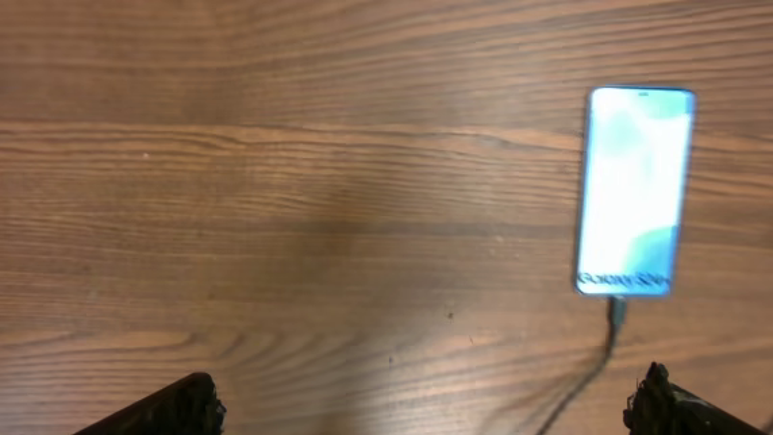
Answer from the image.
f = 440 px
where's the phone at pixel <641, 116> from the tool tip, lateral vertical and depth
[metres] Answer in JSON. Positive means right and up and forward.
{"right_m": 0.152, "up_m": 0.015, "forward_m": 0.259}
